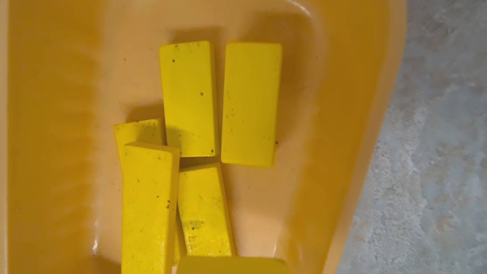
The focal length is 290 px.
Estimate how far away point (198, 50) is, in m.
0.158
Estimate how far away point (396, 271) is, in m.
0.191
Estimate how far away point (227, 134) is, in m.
0.152
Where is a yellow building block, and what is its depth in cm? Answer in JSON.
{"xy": [188, 76], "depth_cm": 16.1}
